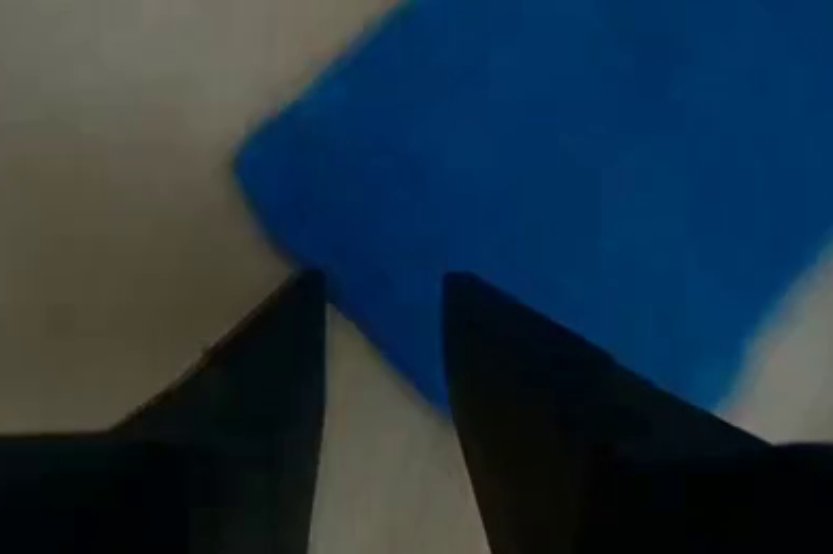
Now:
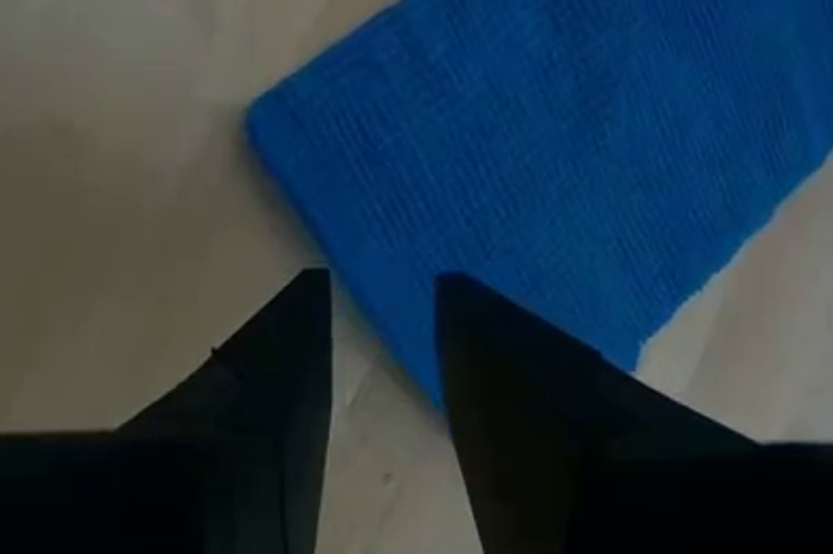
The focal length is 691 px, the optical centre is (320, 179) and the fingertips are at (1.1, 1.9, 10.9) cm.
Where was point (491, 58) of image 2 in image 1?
[516, 45]
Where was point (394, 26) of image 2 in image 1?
[405, 23]
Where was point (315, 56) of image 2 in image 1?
[318, 72]
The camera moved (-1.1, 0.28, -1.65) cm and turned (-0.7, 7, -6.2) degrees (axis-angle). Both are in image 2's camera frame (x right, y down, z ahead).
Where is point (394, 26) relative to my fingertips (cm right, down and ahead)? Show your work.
Match in image 1: (405, 23)
Lens distortion: small
Corrected for the turn = (405, 23) rotated by (0.7, -7, 6.2) degrees = (337, 21)
Shift in x = 337 - 394 = -57 px
Pixels from centre = 337 - 320 = 17 px
Depth = (focal length · move right - pixels from centre · move ahead) / shift = (691 · (-1.1) - 17 · (-1.65)) / (-57) = (-760.1 - (-28.05)) / (-57) = -732.05 / (-57) = 12.8 cm
Right of the camera = (x - centre x) · depth / focal length = (394 - 320) · 12.8 / 691 = 1.4 cm
Down from the camera = (y - centre y) · depth / focal length = (26 - 179) · 12.8 / 691 = -2.8 cm
Offset = (right, down, depth) - fingertips = (1.4, -2.8, 12.8) - (1.1, 1.9, 10.9) = (0.3, -4.7, 1.9) cm
Would closing now pinch that exact spot? no
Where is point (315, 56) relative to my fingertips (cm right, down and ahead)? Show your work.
Match in image 1: (318, 72)
Lens distortion: small
Corrected for the turn = (318, 72) rotated by (0.7, -7, 6.2) degrees = (245, 58)
Shift in x = 245 - 315 = -70 px
Pixels from centre = 245 - 320 = -75 px
Depth = (focal length · move right - pixels from centre · move ahead) / shift = (691 · (-1.1) - (-75) · (-1.65)) / (-70) = (-760.1 - 123.75) / (-70) = -883.85 / (-70) = 12.6 cm
Right of the camera = (x - centre x) · depth / focal length = (315 - 320) · 12.6 / 691 = -0.1 cm
Down from the camera = (y - centre y) · depth / focal length = (56 - 179) · 12.6 / 691 = -2.2 cm
Offset = (right, down, depth) - fingertips = (-0.1, -2.2, 12.6) - (1.1, 1.9, 10.9) = (-1.2, -4.1, 1.7) cm
Would closing now pinch that exact spot? no
